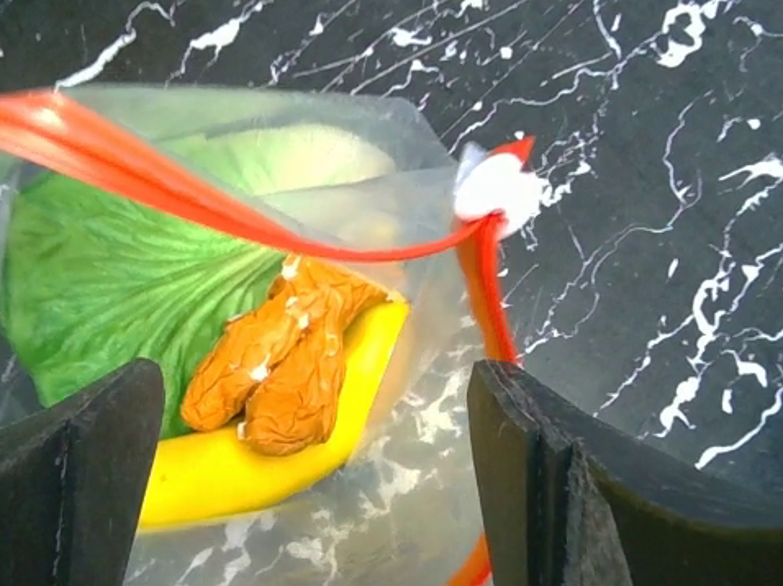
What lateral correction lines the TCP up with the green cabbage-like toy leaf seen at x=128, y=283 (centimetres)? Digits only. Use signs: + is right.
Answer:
-7.7
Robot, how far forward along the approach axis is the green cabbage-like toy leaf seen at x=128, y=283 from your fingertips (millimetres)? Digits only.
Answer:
98
